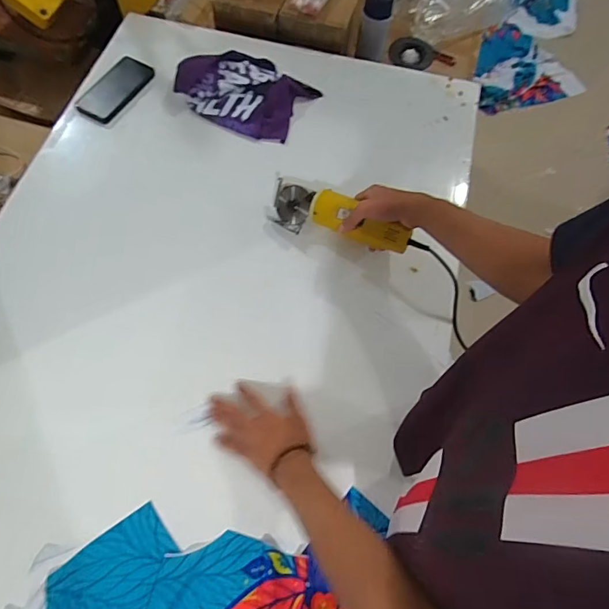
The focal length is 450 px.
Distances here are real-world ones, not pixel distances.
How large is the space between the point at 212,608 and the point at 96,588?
0.147 m

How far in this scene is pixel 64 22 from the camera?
1.033 metres

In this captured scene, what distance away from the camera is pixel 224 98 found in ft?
2.852

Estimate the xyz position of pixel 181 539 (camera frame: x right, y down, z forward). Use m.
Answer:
(-0.162, 0.308, 0.589)

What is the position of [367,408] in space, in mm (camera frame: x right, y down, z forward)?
(92, 151, 654)

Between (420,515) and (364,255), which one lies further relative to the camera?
(364,255)

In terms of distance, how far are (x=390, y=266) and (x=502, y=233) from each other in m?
0.211

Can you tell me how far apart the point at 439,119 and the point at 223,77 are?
0.439 m

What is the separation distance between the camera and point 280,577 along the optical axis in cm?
56.2

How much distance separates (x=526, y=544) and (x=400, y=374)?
0.422m

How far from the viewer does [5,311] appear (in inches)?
26.86

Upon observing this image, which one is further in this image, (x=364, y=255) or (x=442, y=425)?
(x=364, y=255)

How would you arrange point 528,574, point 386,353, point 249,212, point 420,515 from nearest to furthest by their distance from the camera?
point 528,574 < point 420,515 < point 386,353 < point 249,212

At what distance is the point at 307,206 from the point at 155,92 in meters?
0.434

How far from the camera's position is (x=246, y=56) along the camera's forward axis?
91.3 cm

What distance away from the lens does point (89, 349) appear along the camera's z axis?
0.672 m

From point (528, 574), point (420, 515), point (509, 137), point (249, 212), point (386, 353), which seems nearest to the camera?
point (528, 574)

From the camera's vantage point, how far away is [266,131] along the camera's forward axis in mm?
856

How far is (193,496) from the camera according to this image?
2.008 ft

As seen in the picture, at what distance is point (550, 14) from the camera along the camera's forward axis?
6.501 feet

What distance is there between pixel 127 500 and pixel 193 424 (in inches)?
4.98

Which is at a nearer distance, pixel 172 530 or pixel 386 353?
pixel 172 530

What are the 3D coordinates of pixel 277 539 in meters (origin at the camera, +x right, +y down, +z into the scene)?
(-0.036, 0.310, 0.593)
